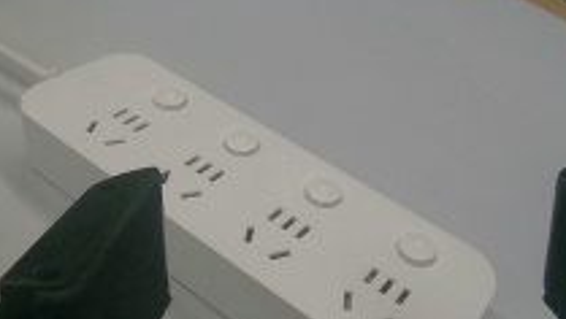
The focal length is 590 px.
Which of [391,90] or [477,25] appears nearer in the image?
[391,90]

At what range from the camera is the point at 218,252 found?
0.653 feet

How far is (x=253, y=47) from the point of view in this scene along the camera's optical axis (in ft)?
1.219

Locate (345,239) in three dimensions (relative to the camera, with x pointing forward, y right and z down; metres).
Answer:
(0.210, 0.022, 0.029)

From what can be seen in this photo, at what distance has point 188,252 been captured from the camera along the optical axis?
0.211 metres

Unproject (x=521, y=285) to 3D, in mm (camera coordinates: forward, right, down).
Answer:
(250, 102, 54)

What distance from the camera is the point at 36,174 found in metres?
0.259

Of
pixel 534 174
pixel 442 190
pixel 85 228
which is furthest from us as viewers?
pixel 534 174

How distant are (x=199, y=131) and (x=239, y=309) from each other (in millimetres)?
79

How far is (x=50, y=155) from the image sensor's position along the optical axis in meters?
0.242

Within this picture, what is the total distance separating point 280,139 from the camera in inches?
9.87

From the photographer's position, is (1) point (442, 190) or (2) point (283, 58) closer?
(1) point (442, 190)

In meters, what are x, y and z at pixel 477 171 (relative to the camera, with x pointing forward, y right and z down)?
(0.308, 0.102, 0.006)

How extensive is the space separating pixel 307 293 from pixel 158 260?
0.106m

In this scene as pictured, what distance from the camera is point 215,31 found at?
0.381m

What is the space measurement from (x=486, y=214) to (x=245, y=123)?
12.5cm

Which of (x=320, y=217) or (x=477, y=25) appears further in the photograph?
(x=477, y=25)

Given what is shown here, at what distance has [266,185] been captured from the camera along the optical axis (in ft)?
0.747

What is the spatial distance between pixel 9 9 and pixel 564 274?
1.182ft

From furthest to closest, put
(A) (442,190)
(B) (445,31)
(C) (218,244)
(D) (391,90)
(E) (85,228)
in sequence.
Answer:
(B) (445,31)
(D) (391,90)
(A) (442,190)
(C) (218,244)
(E) (85,228)

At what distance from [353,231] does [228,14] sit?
230 mm

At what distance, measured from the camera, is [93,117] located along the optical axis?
245 millimetres

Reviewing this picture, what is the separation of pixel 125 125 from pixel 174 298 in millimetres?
74
